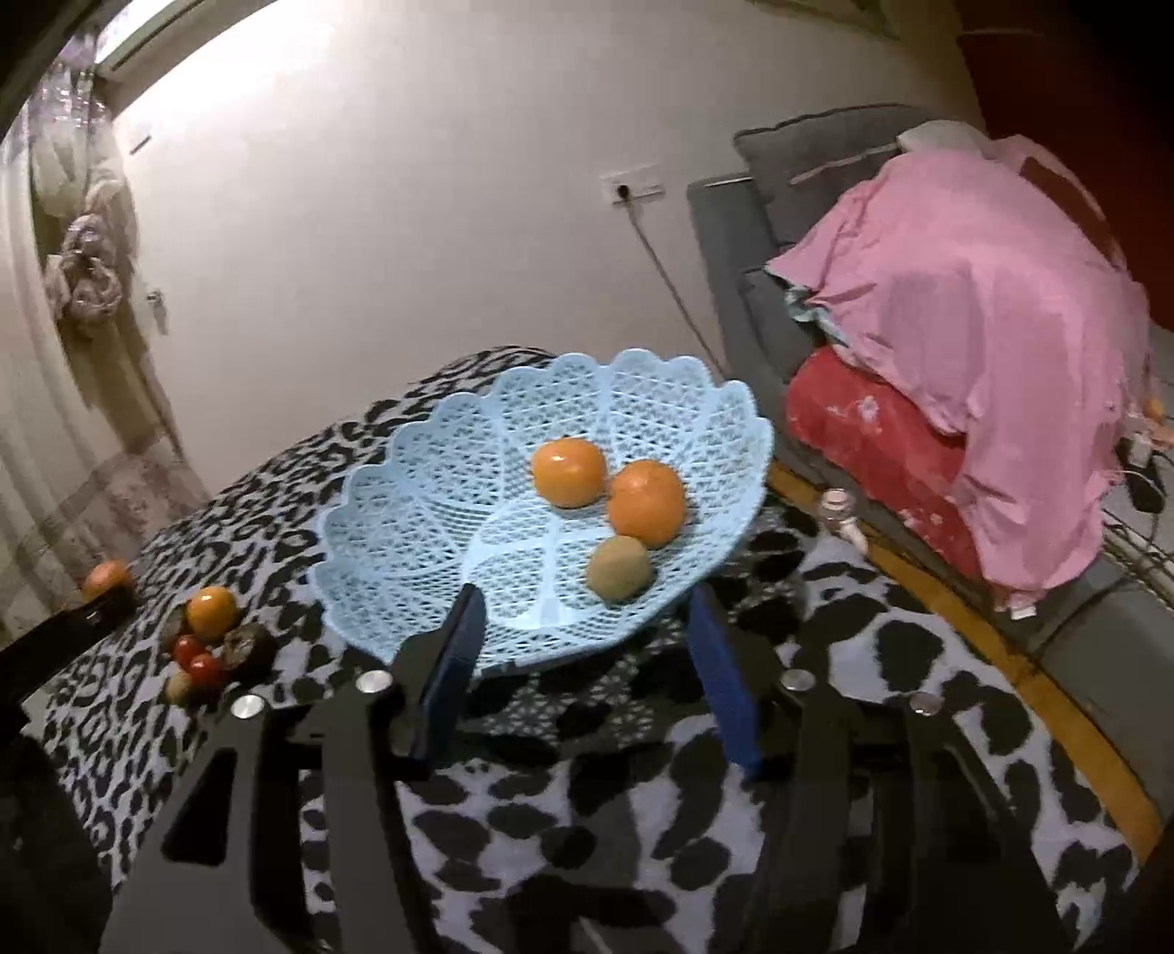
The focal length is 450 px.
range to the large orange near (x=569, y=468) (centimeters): 23.1
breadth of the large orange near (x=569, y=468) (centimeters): 4.0
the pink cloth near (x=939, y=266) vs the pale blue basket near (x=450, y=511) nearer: pale blue basket
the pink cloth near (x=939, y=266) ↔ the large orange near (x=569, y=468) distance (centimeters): 86.0
